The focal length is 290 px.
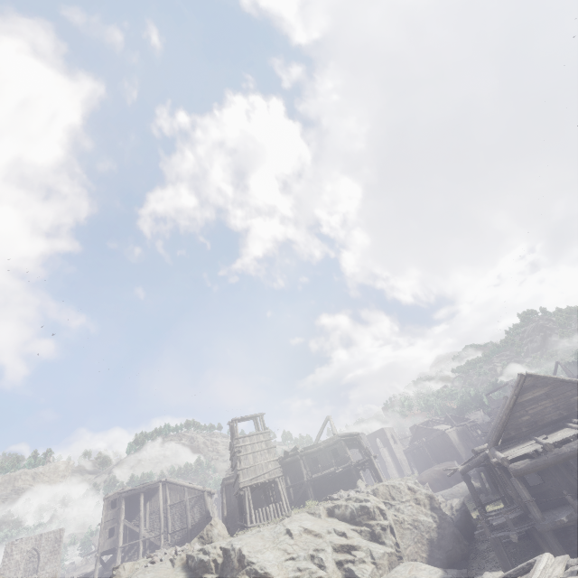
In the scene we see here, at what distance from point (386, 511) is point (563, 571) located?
42.0 feet

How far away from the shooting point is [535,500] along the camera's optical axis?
15.5 m

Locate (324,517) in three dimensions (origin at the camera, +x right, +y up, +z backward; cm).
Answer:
(238, -1520, -1927)

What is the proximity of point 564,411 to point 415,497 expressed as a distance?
37.9 ft

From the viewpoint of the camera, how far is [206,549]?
1546cm

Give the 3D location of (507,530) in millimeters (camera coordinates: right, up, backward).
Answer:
(10819, -11984, -14336)

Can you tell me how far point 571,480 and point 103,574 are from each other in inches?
1809

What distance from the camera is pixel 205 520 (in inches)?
1437

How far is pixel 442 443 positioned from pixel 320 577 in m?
53.4

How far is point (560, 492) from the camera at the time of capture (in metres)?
15.2

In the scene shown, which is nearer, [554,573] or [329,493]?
[554,573]

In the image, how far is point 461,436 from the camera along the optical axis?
58.5 m

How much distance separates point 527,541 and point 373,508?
10.3m

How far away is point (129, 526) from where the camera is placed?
1358 inches

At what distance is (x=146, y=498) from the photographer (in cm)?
3788

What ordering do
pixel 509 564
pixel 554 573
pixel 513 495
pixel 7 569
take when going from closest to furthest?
pixel 554 573, pixel 509 564, pixel 513 495, pixel 7 569

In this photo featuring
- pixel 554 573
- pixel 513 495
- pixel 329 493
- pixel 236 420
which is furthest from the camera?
pixel 329 493

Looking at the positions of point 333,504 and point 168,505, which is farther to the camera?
point 168,505

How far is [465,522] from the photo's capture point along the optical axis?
23.4m

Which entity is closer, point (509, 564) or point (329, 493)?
point (509, 564)

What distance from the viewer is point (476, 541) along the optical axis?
888 inches

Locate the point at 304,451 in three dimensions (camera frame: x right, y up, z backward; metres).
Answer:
(1.80, -18.46, -32.91)

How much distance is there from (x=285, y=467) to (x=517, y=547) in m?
20.5
